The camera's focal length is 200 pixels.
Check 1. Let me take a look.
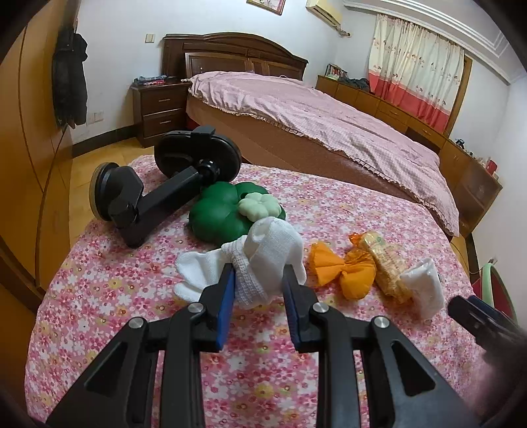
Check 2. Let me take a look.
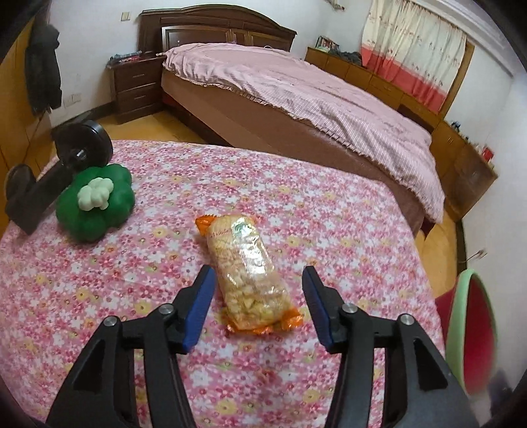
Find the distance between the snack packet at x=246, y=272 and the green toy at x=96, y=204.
The snack packet at x=246, y=272 and the green toy at x=96, y=204 are 13.4 centimetres apart.
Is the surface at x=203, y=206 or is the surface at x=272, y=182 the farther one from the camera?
Comparing the surface at x=203, y=206 with the surface at x=272, y=182, the object at greater depth is the surface at x=272, y=182.
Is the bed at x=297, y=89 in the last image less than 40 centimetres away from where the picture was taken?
no
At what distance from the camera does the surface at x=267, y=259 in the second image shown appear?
The estimated depth of the surface at x=267, y=259 in the second image shown from the camera is 14.5 centimetres.
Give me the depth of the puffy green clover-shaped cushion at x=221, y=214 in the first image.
Measured from the camera, the puffy green clover-shaped cushion at x=221, y=214 in the first image is 17.7 centimetres away.
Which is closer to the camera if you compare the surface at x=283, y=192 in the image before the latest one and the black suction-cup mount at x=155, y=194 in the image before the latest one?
Of the surface at x=283, y=192 in the image before the latest one and the black suction-cup mount at x=155, y=194 in the image before the latest one, the one in front from the camera's view is the black suction-cup mount at x=155, y=194 in the image before the latest one.
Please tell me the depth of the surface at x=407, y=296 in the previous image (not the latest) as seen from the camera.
The distance from the camera to the surface at x=407, y=296 in the previous image (not the latest) comes out to 15.2 centimetres.
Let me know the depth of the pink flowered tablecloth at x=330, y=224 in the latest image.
The distance from the camera to the pink flowered tablecloth at x=330, y=224 in the latest image is 21.0 centimetres.
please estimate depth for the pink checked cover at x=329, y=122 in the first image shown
The camera sees the pink checked cover at x=329, y=122 in the first image shown at a depth of 92.0 centimetres.
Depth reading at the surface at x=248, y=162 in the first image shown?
Seen from the camera, the surface at x=248, y=162 in the first image shown lies at a depth of 115.7 centimetres.
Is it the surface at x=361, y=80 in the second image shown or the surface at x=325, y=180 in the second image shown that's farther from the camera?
Comparing how far the surface at x=361, y=80 in the second image shown and the surface at x=325, y=180 in the second image shown are from the camera, the farther is the surface at x=361, y=80 in the second image shown.
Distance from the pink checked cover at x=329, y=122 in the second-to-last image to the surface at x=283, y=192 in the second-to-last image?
The distance of the surface at x=283, y=192 in the second-to-last image from the pink checked cover at x=329, y=122 in the second-to-last image is about 86.6 centimetres.
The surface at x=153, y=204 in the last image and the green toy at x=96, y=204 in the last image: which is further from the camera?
Comparing the surface at x=153, y=204 in the last image with the green toy at x=96, y=204 in the last image, the object at greater depth is the surface at x=153, y=204 in the last image.
